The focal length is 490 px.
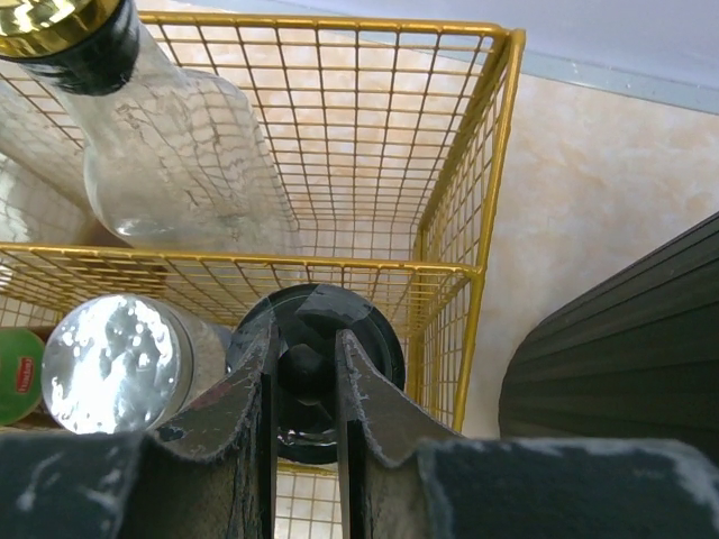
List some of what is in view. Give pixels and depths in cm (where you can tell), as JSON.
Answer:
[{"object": "black-lidded jar", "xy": [375, 337], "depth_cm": 16.2}, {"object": "gold-capped glass bottle", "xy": [172, 170]}]

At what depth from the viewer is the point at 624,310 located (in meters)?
0.214

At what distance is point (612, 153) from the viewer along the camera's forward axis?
402mm

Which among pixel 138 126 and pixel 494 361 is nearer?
pixel 138 126

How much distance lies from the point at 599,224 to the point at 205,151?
0.335m

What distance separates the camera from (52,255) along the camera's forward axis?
0.177 metres

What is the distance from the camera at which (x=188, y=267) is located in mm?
187

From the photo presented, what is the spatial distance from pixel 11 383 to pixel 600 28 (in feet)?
1.533

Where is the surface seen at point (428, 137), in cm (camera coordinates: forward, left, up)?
(40.3, -5.5, 10.8)

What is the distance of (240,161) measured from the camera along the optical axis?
16.1cm

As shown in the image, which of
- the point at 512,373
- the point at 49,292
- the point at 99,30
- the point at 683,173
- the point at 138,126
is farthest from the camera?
the point at 683,173

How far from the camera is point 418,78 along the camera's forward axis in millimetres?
417

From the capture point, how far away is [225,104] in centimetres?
15.2

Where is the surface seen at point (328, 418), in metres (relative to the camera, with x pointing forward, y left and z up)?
(0.145, 0.010, -0.045)

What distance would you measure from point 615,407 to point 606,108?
0.307 m

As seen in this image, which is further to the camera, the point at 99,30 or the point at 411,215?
the point at 411,215

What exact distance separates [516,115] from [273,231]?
0.287m

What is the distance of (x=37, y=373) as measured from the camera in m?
0.190
